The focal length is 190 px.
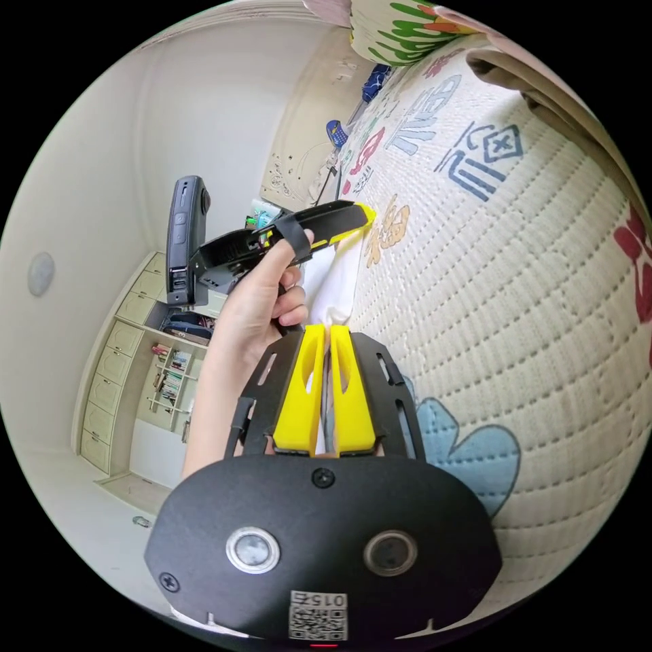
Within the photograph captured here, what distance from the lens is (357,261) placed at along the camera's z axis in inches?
15.08

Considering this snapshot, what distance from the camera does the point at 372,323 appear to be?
271 mm
